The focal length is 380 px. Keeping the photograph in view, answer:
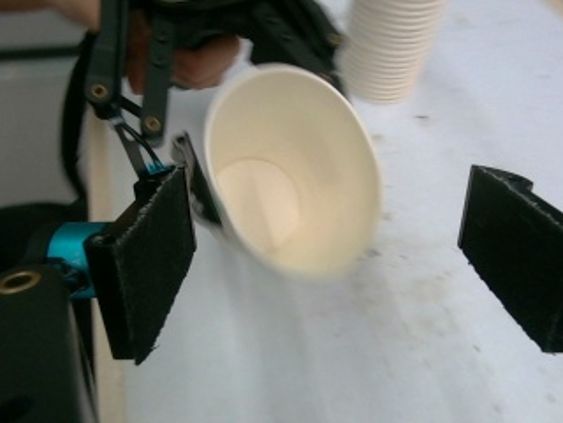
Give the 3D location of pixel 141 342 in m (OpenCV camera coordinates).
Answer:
(-0.028, 0.027, 0.079)

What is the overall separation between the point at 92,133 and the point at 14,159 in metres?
0.94

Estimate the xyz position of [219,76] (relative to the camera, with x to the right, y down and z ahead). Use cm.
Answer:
(-3.8, -8.2, 23.4)

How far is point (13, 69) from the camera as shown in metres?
1.24

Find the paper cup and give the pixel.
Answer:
(294, 173)

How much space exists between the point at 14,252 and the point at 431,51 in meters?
0.44

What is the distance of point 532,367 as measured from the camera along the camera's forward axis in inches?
8.54

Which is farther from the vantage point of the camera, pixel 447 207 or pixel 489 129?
pixel 489 129

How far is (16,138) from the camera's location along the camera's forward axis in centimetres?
109.2

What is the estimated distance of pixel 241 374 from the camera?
0.692 feet

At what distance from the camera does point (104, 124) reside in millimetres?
311

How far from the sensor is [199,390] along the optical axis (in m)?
0.21

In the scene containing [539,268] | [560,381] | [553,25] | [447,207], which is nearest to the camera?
[539,268]

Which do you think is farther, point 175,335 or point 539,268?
point 175,335

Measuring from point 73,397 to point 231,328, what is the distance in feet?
0.60

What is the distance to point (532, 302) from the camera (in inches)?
3.13

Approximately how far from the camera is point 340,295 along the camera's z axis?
0.781ft

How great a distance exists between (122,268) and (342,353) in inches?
6.91
